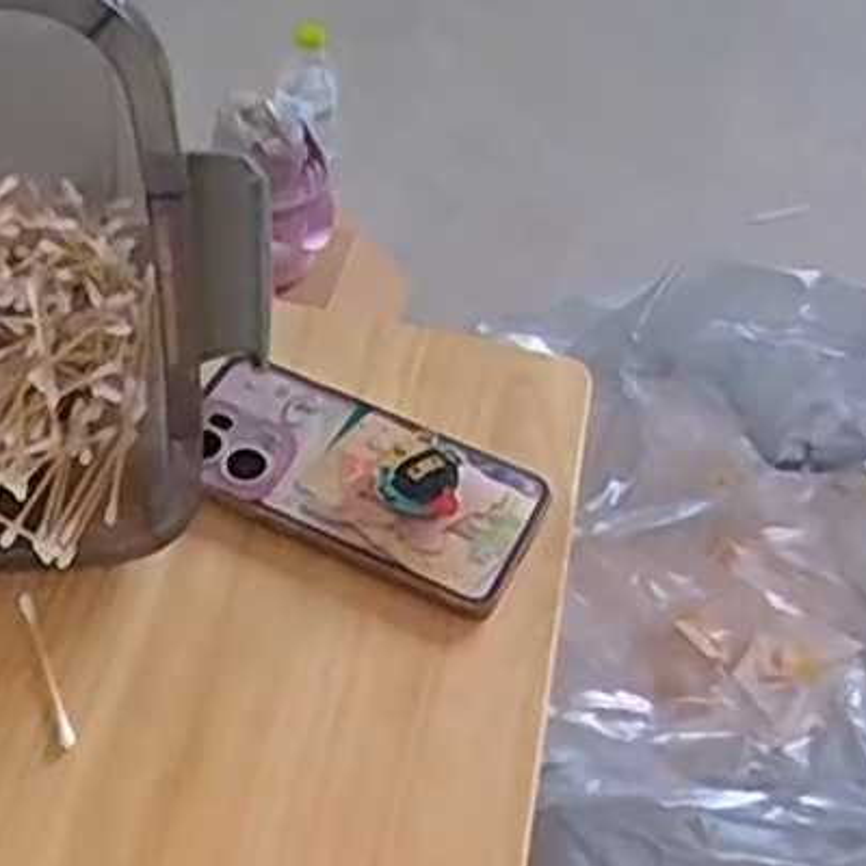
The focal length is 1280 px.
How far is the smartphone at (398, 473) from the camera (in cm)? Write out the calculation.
Opposite edges: (201, 402), (528, 546)
Real size parallel to the image plane ≈ 15.5 cm
Apparent size = √((528 - 201)² + (546 - 402)²) = 357 px
Depth = focal length · real size / apparent size = 1280 · 15.5 / 357 = 55.6 cm
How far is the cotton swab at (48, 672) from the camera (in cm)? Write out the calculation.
Opposite edges: (25, 592), (70, 750)
Real size parallel to the image plane ≈ 6.4 cm
Apparent size = √((70 - 25)² + (750 - 592)²) = 164 px
Depth = focal length · real size / apparent size = 1280 · 6.4 / 164 = 50.0 cm
